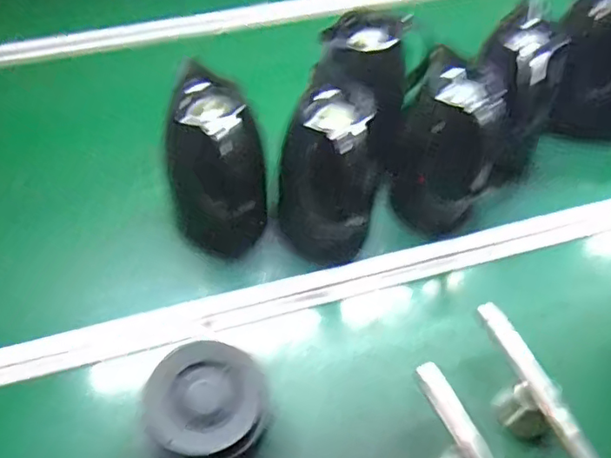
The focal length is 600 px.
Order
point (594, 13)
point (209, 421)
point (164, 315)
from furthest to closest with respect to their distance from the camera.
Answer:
point (594, 13) > point (164, 315) > point (209, 421)

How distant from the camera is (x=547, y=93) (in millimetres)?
729

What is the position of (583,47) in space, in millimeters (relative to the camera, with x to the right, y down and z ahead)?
(366, -239, 797)

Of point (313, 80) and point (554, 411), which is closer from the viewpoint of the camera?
point (554, 411)

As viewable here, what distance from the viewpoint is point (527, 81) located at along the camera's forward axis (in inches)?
27.08

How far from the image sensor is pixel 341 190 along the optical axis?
0.641 metres

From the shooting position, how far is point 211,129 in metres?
0.604

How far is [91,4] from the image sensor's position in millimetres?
1148

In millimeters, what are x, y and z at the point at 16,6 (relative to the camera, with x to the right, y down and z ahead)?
(-508, -391, 1059)

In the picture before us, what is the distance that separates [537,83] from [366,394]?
1.336ft

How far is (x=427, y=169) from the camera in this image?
2.430ft

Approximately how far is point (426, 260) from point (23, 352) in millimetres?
485

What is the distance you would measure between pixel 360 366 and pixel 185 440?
0.213m

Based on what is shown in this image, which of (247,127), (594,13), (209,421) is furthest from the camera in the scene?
(594,13)

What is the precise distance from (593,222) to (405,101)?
311 millimetres

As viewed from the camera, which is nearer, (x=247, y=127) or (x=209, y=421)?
(x=209, y=421)

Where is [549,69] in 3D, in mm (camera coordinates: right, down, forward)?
(287, -187, 711)

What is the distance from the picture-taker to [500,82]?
66.6 cm

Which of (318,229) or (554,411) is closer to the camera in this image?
(554,411)

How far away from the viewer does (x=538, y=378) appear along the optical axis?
0.610 m

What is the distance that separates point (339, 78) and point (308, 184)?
0.124 metres

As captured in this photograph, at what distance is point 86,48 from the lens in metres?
1.013

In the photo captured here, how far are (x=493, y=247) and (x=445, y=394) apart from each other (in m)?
0.255
